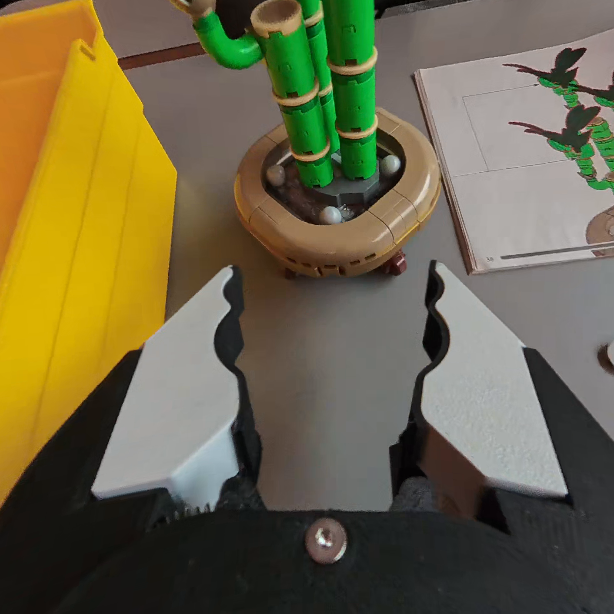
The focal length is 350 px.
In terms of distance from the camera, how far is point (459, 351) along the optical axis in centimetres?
8.5

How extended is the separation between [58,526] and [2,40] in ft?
0.789

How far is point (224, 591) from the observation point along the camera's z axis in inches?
1.88

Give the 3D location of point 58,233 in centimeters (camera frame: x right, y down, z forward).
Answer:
(-9.0, -2.8, 13.7)

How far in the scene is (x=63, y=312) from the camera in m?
0.136

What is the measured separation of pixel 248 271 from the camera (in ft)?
0.712

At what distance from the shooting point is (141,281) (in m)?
0.193

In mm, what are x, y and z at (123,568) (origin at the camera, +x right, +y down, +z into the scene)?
(-24, 35, 51)

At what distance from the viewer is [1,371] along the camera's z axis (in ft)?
0.362

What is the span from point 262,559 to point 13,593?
35 millimetres

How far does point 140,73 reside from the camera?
12.79 inches

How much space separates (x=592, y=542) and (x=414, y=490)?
27mm

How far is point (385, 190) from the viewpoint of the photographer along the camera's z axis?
165 mm

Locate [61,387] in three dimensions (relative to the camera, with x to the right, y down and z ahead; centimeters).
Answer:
(-8.4, 2.7, 13.2)

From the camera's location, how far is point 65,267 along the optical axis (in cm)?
13.9
